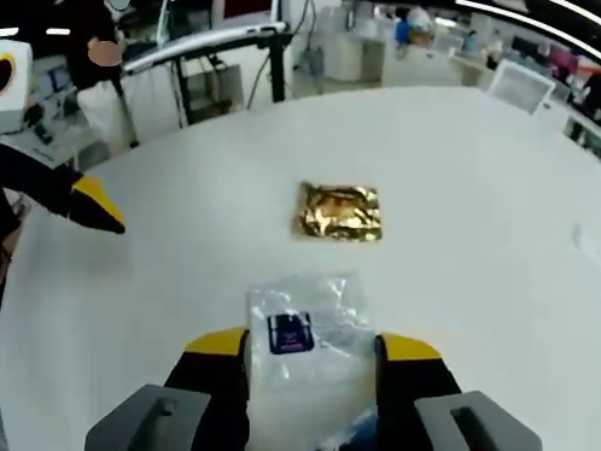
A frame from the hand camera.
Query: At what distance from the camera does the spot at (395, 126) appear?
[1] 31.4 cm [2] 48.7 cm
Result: [1]
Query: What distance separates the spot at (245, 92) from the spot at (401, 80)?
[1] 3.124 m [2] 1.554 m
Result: [2]
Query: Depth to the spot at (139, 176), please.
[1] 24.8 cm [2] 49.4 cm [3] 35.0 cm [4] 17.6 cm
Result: [1]
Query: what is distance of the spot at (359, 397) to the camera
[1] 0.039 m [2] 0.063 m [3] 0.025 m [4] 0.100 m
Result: [4]
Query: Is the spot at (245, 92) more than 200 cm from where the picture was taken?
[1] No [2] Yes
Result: [1]
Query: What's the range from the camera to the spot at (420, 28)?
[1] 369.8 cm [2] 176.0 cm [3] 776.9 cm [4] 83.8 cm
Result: [2]
